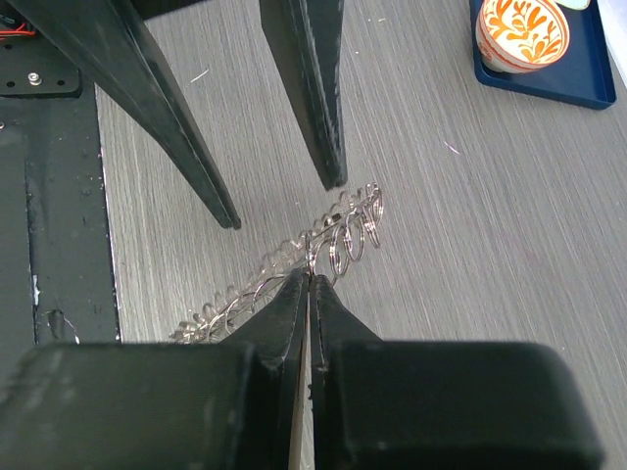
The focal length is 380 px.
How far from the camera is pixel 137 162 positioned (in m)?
0.359

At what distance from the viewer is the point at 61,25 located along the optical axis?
0.264ft

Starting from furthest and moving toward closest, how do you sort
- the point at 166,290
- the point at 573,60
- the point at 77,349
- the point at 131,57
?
the point at 573,60 → the point at 166,290 → the point at 131,57 → the point at 77,349

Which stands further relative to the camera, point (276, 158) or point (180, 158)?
point (276, 158)

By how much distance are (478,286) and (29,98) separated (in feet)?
1.564

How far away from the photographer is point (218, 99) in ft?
1.297

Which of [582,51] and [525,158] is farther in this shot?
[582,51]

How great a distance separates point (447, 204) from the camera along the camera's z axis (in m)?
0.427

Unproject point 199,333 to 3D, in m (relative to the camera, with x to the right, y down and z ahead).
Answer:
(-0.100, 0.085, 0.330)

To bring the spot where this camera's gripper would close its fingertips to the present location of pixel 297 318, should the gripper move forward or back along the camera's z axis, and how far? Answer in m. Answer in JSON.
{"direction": "back", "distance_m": 0.054}

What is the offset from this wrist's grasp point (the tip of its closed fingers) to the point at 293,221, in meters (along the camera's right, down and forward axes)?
(-0.019, -0.031, 0.230)

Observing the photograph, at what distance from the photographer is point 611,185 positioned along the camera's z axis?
19.40 inches

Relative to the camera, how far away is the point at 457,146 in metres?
0.452

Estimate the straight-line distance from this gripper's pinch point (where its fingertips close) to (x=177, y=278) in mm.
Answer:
226

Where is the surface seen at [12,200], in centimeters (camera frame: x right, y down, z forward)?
(-25.8, -2.9, 32.3)

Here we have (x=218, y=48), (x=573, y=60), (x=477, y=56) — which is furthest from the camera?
(x=573, y=60)

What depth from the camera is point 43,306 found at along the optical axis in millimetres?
309

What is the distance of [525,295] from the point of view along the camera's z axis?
16.52 inches

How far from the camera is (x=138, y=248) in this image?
0.339 m

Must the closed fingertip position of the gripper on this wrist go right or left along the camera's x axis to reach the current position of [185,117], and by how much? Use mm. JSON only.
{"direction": "left", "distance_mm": 32}

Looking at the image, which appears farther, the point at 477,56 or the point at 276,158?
the point at 477,56

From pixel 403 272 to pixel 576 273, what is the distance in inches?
8.70

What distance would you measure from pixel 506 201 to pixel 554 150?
115 mm

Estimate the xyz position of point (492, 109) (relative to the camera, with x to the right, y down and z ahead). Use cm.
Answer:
(22.4, -15.8, 48.0)

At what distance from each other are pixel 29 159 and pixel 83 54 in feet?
1.053

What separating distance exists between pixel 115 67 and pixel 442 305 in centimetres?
37.0
